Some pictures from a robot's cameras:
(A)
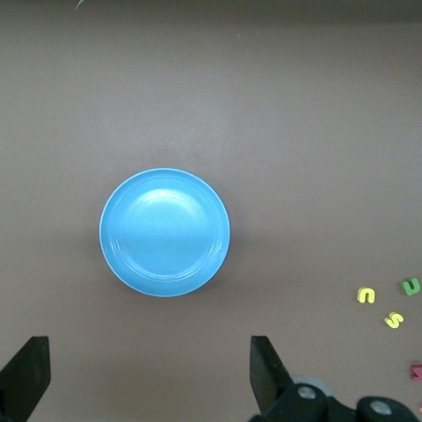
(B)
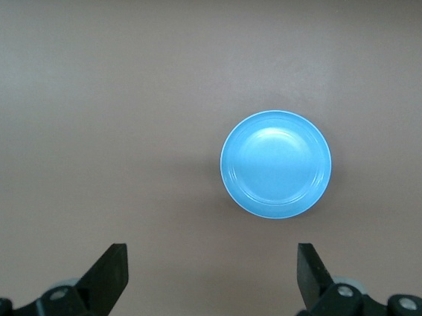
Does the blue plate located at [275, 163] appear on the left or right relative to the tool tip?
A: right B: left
A

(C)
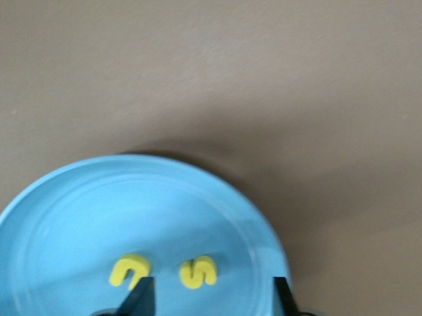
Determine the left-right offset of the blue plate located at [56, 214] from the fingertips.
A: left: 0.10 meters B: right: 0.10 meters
A

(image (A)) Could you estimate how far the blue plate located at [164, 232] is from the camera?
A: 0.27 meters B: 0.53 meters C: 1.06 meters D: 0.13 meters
B

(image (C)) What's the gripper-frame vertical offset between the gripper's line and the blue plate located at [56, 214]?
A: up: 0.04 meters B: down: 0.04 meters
A

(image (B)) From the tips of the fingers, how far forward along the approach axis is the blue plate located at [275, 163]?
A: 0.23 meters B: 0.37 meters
B

